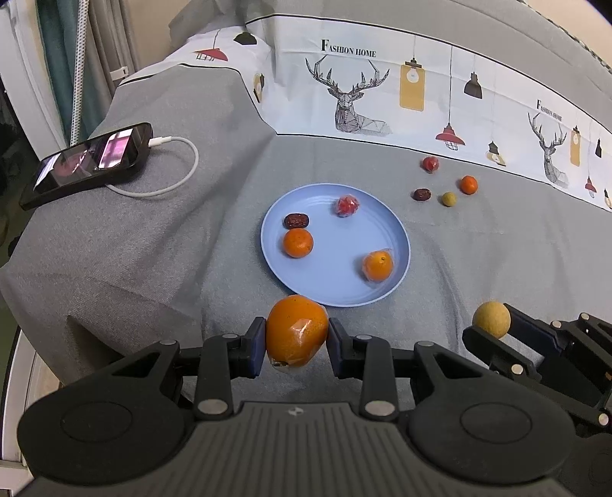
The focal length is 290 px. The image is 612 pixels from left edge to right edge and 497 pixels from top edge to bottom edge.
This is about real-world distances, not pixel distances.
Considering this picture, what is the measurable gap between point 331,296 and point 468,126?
56.6 cm

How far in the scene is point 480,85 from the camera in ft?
1.660

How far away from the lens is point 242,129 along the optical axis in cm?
39.4

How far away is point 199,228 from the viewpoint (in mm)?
289

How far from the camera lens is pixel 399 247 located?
37.5 cm

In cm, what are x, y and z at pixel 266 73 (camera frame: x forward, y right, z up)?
(52.2, -7.0, 39.3)

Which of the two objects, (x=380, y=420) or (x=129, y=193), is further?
(x=129, y=193)

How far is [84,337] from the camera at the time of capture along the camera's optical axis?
0.157 meters

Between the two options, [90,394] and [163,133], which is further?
[163,133]

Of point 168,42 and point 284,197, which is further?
point 168,42

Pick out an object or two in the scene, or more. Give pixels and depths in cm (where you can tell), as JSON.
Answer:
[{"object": "red wrapped fruit", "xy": [346, 205], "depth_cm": 39.7}, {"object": "blue plate", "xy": [381, 226], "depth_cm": 40.2}, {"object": "dark red date", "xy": [295, 221], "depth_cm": 38.4}, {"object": "grey cloth", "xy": [152, 248], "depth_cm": 21.1}, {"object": "printed white band", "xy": [420, 88]}, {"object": "small yellow-green fruit", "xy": [449, 199], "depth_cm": 44.7}]

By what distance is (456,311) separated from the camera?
33.6 cm

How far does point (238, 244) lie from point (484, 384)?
33.6 centimetres

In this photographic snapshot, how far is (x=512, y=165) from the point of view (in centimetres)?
54.8

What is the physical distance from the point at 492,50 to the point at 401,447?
83.4cm

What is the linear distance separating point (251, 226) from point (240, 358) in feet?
1.004

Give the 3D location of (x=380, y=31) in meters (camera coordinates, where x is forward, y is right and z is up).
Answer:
(0.478, 0.184, 0.509)

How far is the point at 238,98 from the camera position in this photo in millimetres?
392
